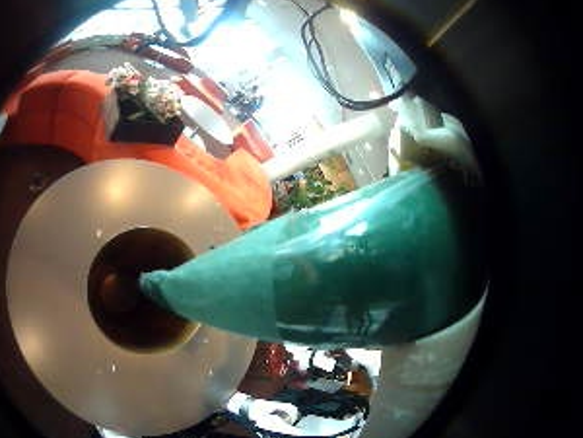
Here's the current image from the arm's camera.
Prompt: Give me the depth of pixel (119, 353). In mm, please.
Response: Somewhere near 62 mm.

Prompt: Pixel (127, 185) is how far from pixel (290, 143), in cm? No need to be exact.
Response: ~509 cm

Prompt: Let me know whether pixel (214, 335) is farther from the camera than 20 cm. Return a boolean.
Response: true

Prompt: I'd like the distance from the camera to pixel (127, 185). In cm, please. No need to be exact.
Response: It's about 23 cm away.

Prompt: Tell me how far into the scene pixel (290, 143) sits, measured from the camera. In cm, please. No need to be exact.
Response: I'd say 471 cm.

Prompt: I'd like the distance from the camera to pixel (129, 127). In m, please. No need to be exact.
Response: Pixel (129, 127) sits about 0.28 m away.

